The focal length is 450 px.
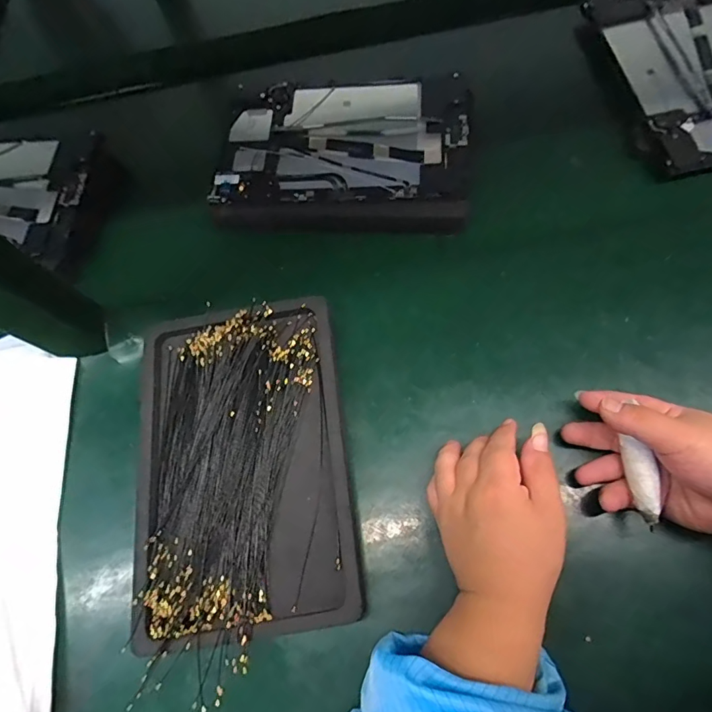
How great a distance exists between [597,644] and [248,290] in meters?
0.394

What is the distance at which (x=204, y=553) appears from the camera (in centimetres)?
31.8

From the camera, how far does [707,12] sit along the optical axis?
451 millimetres

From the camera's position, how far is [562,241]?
1.272 ft

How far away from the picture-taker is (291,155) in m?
0.452

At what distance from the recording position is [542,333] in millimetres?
358

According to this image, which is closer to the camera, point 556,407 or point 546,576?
point 546,576

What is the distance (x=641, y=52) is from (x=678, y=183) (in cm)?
17.1

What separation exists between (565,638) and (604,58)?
22.11 inches

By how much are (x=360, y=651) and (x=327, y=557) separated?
64 mm

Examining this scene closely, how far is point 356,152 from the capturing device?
0.440 m

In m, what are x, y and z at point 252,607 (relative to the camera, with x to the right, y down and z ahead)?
(-0.069, 0.171, 0.303)

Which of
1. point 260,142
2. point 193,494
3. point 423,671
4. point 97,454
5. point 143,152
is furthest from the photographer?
point 143,152

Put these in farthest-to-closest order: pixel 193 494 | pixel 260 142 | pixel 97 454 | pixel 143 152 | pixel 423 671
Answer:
pixel 143 152 → pixel 260 142 → pixel 97 454 → pixel 193 494 → pixel 423 671

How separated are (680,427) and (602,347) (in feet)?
0.343

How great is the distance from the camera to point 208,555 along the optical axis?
1.042ft

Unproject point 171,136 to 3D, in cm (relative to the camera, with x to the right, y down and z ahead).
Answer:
(-20.7, -24.8, 54.7)

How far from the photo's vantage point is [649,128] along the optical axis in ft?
1.351

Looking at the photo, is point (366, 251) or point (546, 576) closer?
point (546, 576)

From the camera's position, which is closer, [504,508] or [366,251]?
[504,508]

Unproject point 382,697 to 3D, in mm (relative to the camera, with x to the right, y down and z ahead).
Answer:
(14, 183, 230)

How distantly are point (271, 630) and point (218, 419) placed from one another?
15.5cm

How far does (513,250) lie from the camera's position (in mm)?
393
